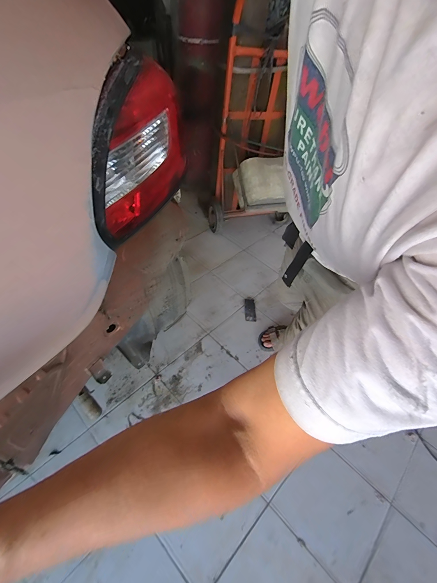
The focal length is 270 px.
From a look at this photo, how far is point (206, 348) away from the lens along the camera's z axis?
1.22 meters

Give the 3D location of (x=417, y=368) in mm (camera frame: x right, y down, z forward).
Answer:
(107, 41, 144)

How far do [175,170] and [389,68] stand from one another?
43.8 centimetres

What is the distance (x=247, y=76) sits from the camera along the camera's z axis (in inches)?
52.49

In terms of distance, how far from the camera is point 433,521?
2.845 feet

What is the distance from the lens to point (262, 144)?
4.973ft

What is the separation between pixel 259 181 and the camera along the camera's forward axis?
4.470 ft

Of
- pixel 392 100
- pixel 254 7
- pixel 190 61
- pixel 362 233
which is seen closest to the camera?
pixel 392 100

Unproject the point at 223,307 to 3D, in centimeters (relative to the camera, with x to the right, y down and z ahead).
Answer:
(2.7, 8.4, 138.7)

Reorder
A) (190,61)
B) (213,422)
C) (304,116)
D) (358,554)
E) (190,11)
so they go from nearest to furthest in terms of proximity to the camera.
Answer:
(213,422) < (304,116) < (358,554) < (190,11) < (190,61)

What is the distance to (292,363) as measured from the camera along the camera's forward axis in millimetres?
191

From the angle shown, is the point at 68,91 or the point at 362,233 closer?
the point at 362,233

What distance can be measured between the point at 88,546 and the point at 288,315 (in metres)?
1.29

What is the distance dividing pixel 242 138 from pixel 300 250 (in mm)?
1191

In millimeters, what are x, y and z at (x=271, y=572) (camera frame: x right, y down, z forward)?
(154, 821, 785)

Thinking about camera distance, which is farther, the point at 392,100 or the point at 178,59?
the point at 178,59

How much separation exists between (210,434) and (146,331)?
0.70 meters

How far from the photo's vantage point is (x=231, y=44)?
121.3cm

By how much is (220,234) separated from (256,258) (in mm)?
300

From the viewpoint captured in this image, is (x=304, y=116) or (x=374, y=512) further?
(x=374, y=512)

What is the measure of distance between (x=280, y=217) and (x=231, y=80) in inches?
33.27

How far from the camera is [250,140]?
1.51 metres

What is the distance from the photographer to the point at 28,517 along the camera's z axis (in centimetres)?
19.0
